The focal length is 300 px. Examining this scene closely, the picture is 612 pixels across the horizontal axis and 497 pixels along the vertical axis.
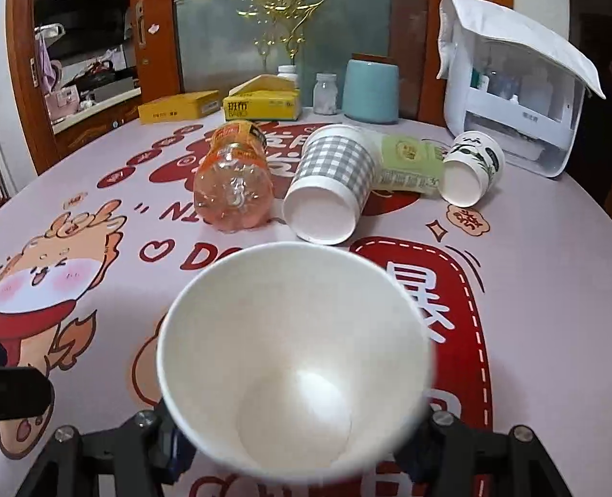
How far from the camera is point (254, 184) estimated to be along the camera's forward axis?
0.694ft

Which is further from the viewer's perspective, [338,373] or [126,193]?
[126,193]

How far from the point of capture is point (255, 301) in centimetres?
10.2

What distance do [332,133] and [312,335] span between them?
0.579ft

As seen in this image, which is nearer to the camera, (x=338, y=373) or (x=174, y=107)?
(x=338, y=373)

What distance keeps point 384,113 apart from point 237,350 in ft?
1.747

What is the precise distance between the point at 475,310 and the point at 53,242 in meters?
0.392

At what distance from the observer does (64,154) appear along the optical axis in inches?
39.41

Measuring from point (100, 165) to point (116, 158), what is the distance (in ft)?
0.102

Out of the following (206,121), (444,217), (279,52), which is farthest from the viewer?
(279,52)

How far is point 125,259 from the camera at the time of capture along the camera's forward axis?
0.677 feet

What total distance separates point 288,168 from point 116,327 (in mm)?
249

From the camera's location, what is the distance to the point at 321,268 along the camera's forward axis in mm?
100

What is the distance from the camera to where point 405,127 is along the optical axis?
1.703 feet

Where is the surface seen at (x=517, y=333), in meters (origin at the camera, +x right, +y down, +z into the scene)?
(0.147, 0.053, 0.159)

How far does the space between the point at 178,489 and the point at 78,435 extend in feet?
0.205

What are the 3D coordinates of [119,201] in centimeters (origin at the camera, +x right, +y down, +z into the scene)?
(-20.9, -6.0, 28.4)

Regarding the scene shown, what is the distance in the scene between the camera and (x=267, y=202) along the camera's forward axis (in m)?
0.224

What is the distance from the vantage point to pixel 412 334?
0.078m

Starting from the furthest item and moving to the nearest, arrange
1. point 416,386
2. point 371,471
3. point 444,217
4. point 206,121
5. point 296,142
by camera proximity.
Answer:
1. point 206,121
2. point 296,142
3. point 444,217
4. point 371,471
5. point 416,386

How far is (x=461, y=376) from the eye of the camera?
0.137 meters

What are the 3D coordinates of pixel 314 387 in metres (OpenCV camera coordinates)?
(0.004, 0.059, 0.116)

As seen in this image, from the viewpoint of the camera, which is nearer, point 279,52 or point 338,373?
point 338,373
